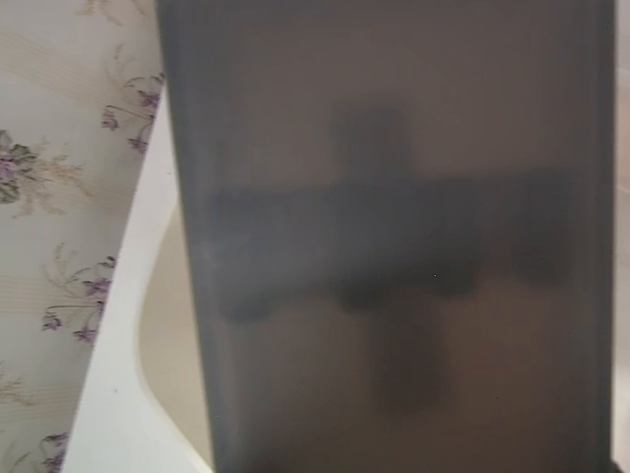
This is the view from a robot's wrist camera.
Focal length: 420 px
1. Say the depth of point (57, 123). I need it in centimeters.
55.6 centimeters
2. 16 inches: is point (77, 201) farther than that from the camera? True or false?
True
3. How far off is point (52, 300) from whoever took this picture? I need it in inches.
22.9 inches
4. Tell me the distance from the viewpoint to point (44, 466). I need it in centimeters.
60.2 centimeters
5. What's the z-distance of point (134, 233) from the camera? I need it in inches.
20.0 inches
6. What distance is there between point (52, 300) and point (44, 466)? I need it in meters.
0.193 meters
